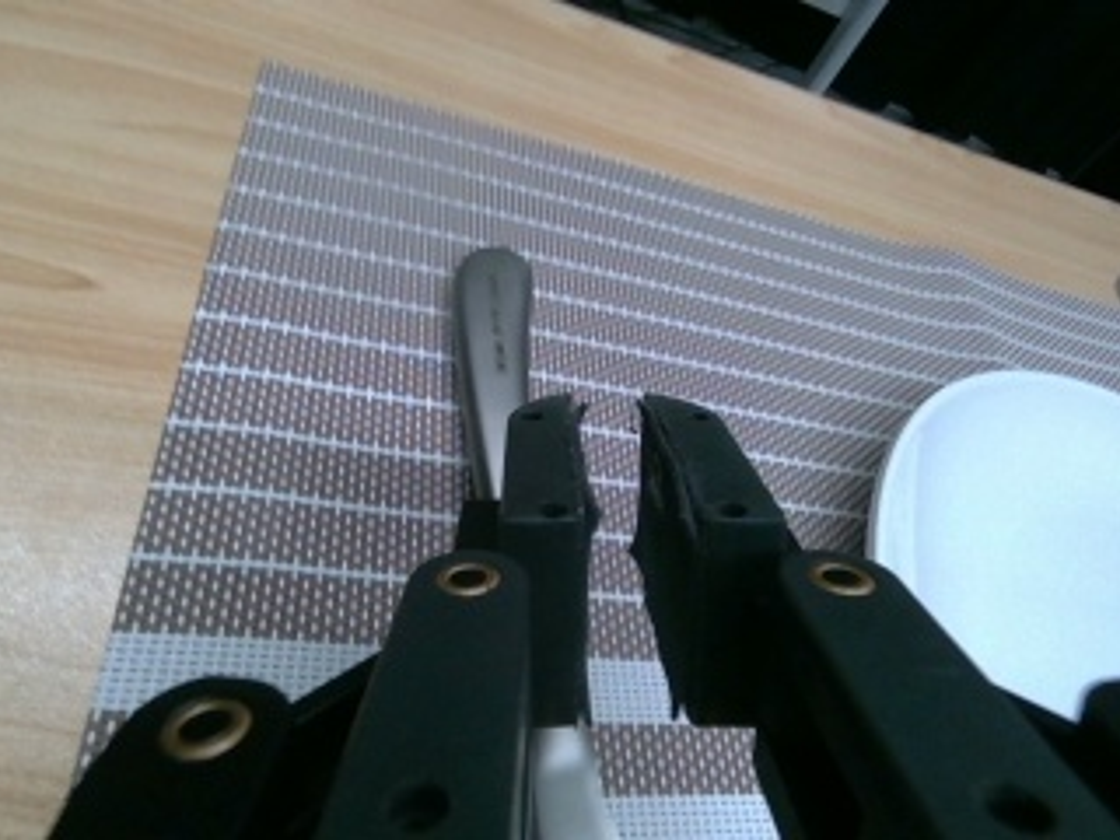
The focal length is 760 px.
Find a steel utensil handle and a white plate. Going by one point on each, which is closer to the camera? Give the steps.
Steel utensil handle: at (491, 278), depth ≈ 17.3 cm
White plate: at (1076, 526), depth ≈ 20.0 cm
Depths: 17.3 < 20.0
Closer to the camera: steel utensil handle
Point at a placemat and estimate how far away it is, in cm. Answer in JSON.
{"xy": [726, 306], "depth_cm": 20.9}
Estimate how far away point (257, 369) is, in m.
0.145
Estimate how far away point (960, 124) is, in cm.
201.9
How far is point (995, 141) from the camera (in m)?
2.050
